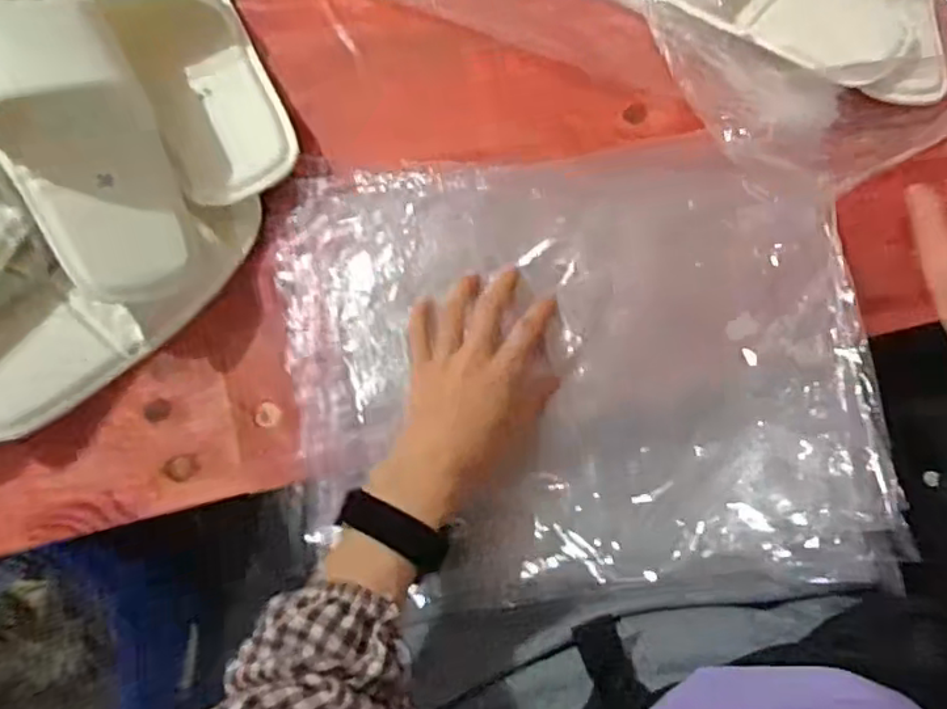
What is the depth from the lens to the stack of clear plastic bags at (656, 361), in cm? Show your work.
Edges: (285, 369), (871, 369)
Actual size across the line of sight ≈ 40.0 cm
Apparent size = 871 − 285 = 586 px
Focal length ≈ 740 px
Distance = focal length × actual size ÷ apparent size = 740 × 40.0 ÷ 586 = 50.5 cm
